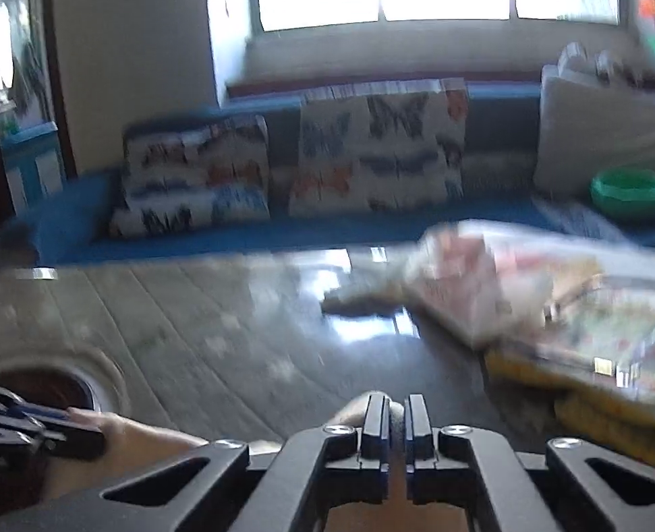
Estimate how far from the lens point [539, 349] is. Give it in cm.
31.1 centimeters
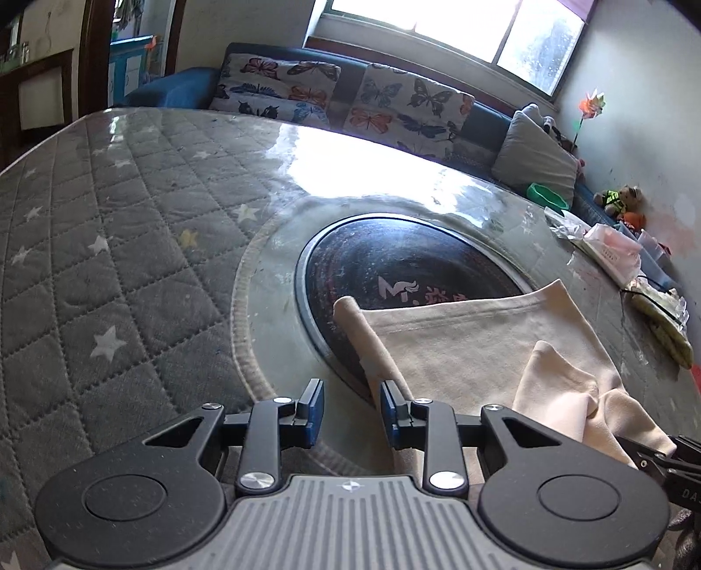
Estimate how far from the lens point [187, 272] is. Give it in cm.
20.5 centimeters
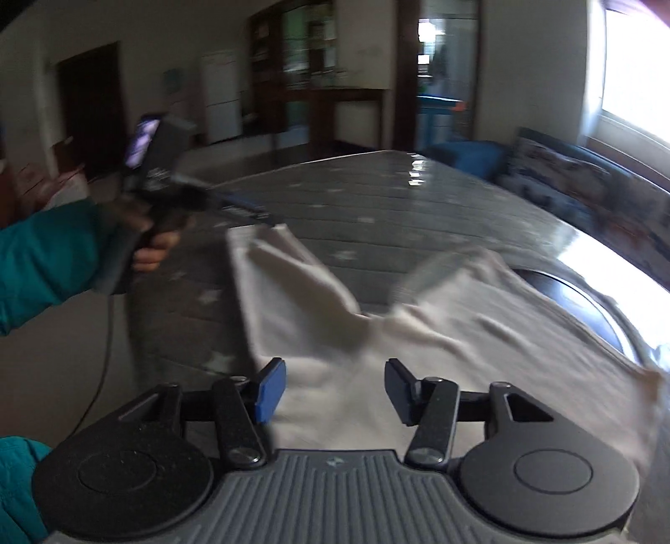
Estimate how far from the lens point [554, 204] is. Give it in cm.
125.7 centimeters
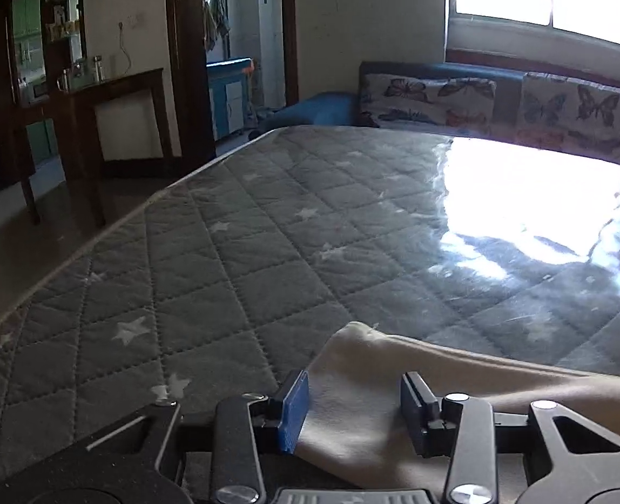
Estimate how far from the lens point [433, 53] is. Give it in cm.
177.1 centimeters
